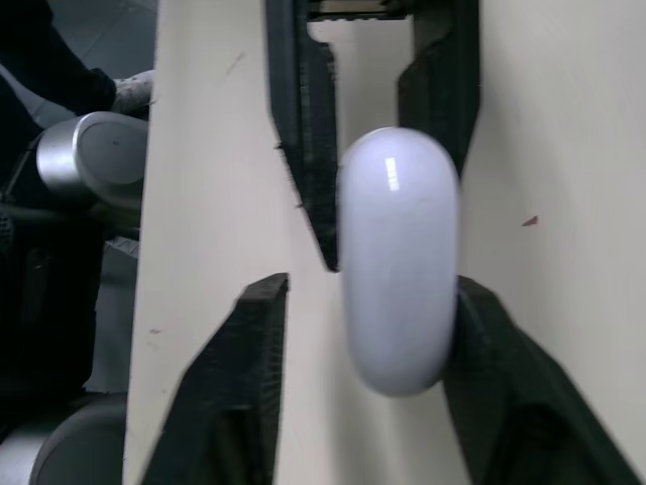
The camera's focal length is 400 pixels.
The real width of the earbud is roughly 0.9 inches.
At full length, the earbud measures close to 1.9 inches.
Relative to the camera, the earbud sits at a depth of 2.6 inches.
